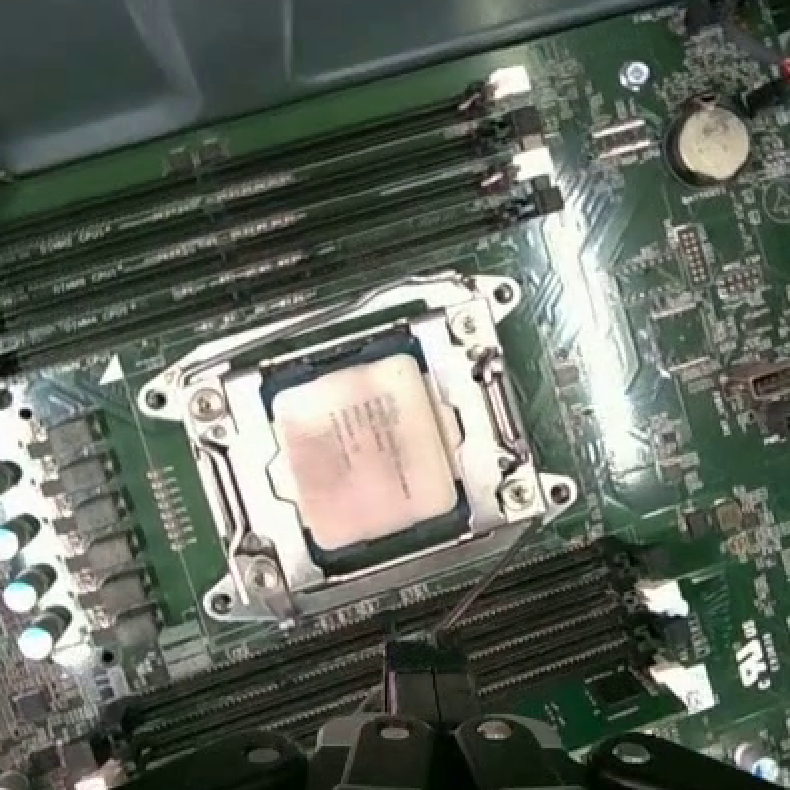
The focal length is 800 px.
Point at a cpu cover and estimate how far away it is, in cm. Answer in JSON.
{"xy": [483, 399], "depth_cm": 20.5}
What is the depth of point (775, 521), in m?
0.222
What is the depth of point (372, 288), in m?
0.205
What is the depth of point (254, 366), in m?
0.199
